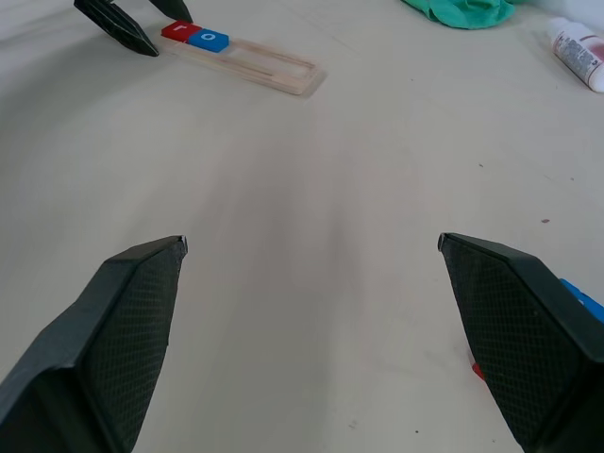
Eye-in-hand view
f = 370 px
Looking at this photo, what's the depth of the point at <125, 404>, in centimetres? 6.5 centimetres
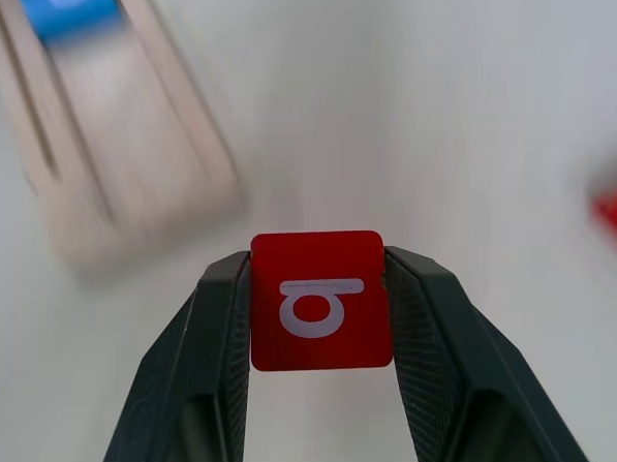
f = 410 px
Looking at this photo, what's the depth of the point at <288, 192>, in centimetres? 15.2 centimetres
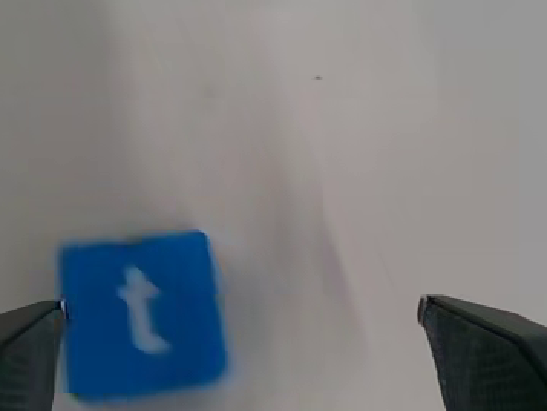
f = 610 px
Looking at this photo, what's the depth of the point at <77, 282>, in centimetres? 12.3 centimetres
